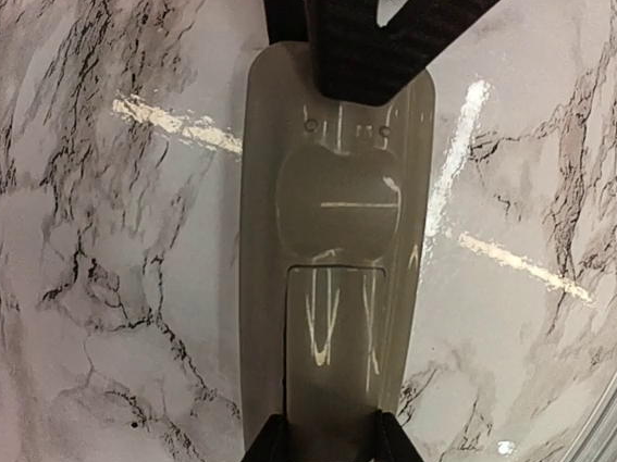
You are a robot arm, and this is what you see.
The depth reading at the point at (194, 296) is 10.9 centimetres.
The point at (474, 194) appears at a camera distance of 11.0 centimetres.
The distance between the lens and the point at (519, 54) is 10.3 centimetres.
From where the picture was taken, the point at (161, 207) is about 10.4 centimetres away.
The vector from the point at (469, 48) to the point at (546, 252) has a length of 7.8 centimetres.
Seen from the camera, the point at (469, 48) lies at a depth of 10.1 centimetres.
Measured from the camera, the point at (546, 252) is 11.5 centimetres away.
